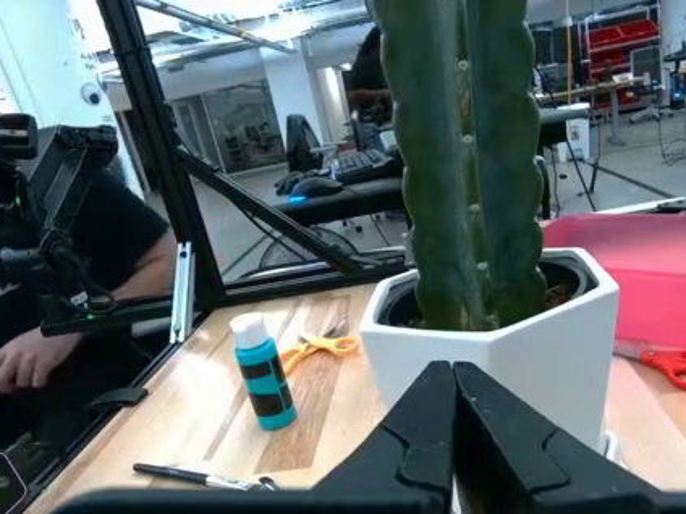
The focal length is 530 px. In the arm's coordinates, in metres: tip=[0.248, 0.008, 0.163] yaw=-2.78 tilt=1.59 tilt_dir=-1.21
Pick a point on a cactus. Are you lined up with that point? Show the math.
Cactus: at (458, 47)
Spot straight below the gripper: below the image
Gap right in the image ≈ 0.028 m
Gap up in the image ≈ 0.152 m
Image right, in the arm's axes = (cos(yaw), sin(yaw)) = (cos(-2.78), sin(-2.78)) = (-0.935, -0.354)
Image up, in the arm's axes = (-sin(yaw), cos(yaw)) = (0.354, -0.935)
Move = gap right · image right + gap up · image up = 0.028 · (-0.935, -0.354) + 0.152 · (0.354, -0.935) = (0.028, -0.152) m
Target = tip + move = (0.248, 0.008) + (0.028, -0.152) = (0.276, -0.144) m
Distance to move = √(0.028² + (-0.152)²) = 0.155 m
Lined up (within 0.02 m)? 0.155 ≥ 0.02, so no
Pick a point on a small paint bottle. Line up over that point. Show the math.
Small paint bottle: at (258, 354)
Spot straight below the gripper: below the image
Gap right in the image ≈ -0.152 m
Gap up in the image ≈ 0.295 m
Image right, in the arm's axes = (cos(yaw), sin(yaw)) = (cos(-2.78), sin(-2.78)) = (-0.935, -0.354)
Image up, in the arm's axes = (-sin(yaw), cos(yaw)) = (0.354, -0.935)
Move = gap right · image right + gap up · image up = -0.152 · (-0.935, -0.354) + 0.295 · (0.354, -0.935) = (0.247, -0.222) m
Target = tip + move = (0.248, 0.008) + (0.247, -0.222) = (0.495, -0.214) m
Distance to move = √(0.247² + (-0.222)²) = 0.332 m
Lined up to begin with (within 0.02 m)? 0.332 ≥ 0.02, so no
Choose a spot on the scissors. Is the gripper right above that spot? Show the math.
Scissors: at (681, 364)
Spot straight below the gripper: below the image
Gap right in the image ≈ 0.185 m
Gap up in the image ≈ 0.279 m
Image right, in the arm's axes = (cos(yaw), sin(yaw)) = (cos(-2.78), sin(-2.78)) = (-0.935, -0.354)
Image up, in the arm's axes = (-sin(yaw), cos(yaw)) = (0.354, -0.935)
Move = gap right · image right + gap up · image up = 0.185 · (-0.935, -0.354) + 0.279 · (0.354, -0.935) = (-0.074, -0.326) m
Target = tip + move = (0.248, 0.008) + (-0.074, -0.326) = (0.174, -0.318) m
Distance to move = √((-0.074)² + (-0.326)²) = 0.334 m
Lined up (within 0.02 m)? 0.334 ≥ 0.02, so no
